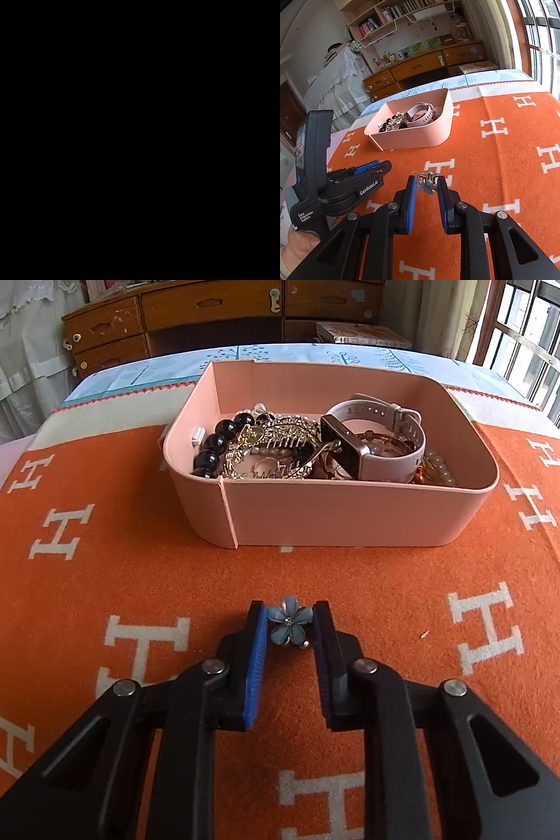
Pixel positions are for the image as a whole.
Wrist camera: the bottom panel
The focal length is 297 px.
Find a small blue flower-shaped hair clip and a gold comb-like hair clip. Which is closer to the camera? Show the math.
Small blue flower-shaped hair clip: at (289, 623), depth ≈ 11.9 cm
Gold comb-like hair clip: at (280, 438), depth ≈ 18.5 cm
Compare the depths: 11.9 < 18.5
Closer to the camera: small blue flower-shaped hair clip
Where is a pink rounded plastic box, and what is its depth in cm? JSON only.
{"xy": [347, 519], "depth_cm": 13.7}
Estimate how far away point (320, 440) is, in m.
0.171
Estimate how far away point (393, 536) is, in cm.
14.6
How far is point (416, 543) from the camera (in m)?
0.152
